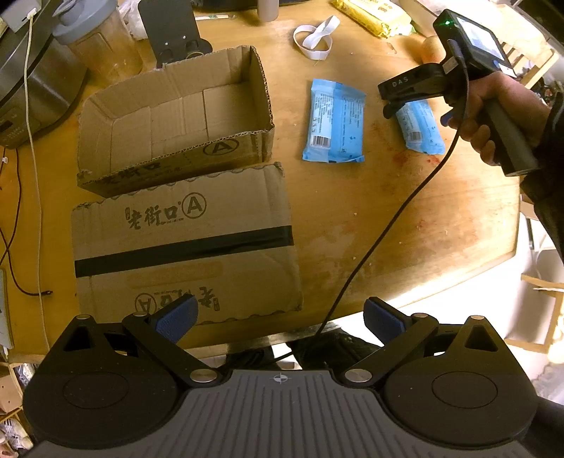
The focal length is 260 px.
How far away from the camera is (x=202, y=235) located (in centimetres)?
22.2

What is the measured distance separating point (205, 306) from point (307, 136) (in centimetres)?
23.2

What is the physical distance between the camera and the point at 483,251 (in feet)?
1.088

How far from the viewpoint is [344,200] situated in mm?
321

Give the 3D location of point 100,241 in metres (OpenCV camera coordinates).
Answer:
(-0.176, 0.004, 0.215)

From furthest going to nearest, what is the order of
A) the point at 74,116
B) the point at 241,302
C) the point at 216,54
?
the point at 74,116, the point at 216,54, the point at 241,302

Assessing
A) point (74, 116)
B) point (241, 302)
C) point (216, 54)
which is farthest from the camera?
point (74, 116)

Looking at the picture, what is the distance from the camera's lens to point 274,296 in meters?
0.222

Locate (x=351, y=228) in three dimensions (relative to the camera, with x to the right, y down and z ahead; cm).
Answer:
(8.8, -1.2, 31.9)

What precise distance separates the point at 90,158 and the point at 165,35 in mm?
189

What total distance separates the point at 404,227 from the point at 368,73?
250 mm

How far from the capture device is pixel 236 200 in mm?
225

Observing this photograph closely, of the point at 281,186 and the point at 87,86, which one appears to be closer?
the point at 281,186

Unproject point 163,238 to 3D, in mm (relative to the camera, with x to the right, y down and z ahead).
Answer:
(-104, 0, 219)

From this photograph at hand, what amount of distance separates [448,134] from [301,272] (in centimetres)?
33.0

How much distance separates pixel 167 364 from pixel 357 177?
31.5cm

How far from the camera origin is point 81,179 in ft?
0.765

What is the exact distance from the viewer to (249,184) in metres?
0.226

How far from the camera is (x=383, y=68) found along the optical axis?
345 millimetres

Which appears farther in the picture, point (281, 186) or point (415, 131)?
point (415, 131)

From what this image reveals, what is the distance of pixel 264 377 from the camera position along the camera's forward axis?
0.060 m

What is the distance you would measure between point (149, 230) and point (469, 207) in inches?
17.20

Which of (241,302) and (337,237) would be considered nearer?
(241,302)
